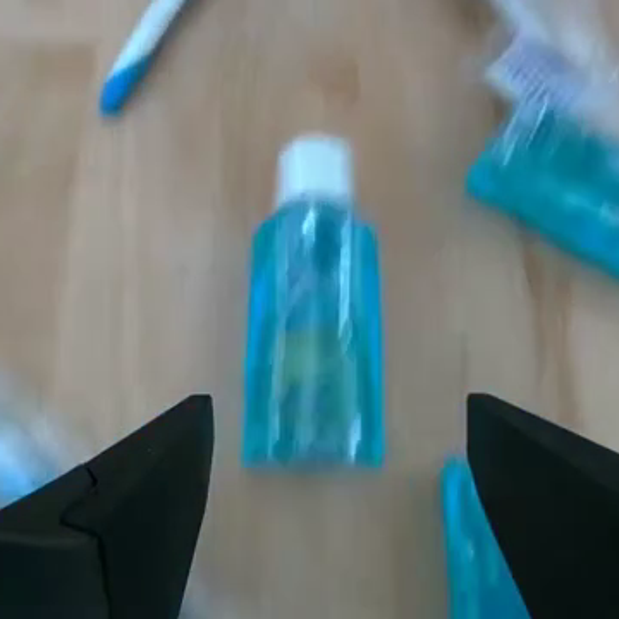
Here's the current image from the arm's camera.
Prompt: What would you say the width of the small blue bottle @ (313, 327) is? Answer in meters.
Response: roughly 0.034 meters

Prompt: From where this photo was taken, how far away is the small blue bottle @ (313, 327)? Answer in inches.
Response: roughly 5.4 inches

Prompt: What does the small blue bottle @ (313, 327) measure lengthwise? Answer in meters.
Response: roughly 0.090 meters

